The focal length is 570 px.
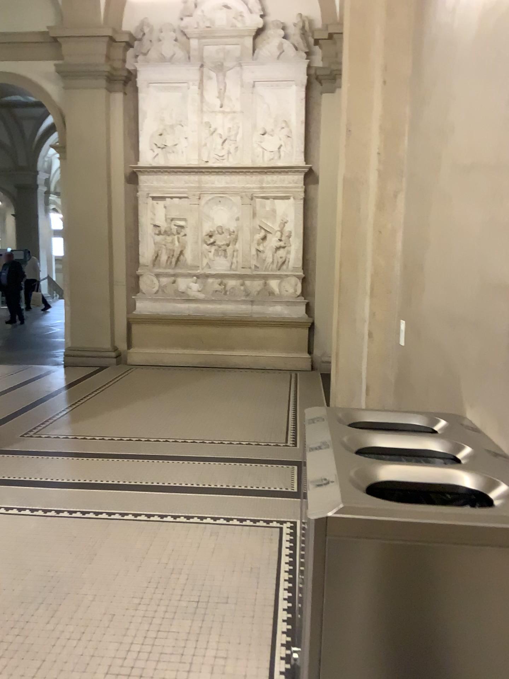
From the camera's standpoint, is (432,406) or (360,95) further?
(360,95)

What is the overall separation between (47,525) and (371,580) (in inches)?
104

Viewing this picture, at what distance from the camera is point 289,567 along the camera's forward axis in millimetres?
2807

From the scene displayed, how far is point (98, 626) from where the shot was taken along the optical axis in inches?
94.2

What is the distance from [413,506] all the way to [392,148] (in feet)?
8.29

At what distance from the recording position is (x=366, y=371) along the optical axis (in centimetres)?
360

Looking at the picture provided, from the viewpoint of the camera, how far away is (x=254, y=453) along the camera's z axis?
14.7 feet

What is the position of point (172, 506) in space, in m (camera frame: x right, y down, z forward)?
(-0.52, 1.06, 3.55)

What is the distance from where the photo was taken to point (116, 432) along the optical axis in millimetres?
4863

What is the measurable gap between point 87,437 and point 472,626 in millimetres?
4015

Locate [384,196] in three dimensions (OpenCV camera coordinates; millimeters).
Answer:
(772, -845, 3385)

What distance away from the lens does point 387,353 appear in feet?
11.4

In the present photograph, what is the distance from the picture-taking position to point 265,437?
4789 millimetres

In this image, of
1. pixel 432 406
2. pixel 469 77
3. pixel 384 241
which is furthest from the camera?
pixel 384 241

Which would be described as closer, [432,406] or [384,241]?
[432,406]

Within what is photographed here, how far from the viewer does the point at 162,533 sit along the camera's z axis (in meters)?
3.23

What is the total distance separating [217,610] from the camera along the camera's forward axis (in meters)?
2.51

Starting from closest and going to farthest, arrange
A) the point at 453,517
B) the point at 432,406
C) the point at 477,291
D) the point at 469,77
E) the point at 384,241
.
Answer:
the point at 453,517 → the point at 477,291 → the point at 469,77 → the point at 432,406 → the point at 384,241

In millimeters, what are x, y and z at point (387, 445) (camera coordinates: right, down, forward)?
(401, 330, 1724)

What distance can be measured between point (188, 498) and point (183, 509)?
0.49 ft

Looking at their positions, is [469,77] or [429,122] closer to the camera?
[469,77]

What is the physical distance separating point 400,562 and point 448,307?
4.39ft

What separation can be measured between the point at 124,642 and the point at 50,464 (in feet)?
7.23
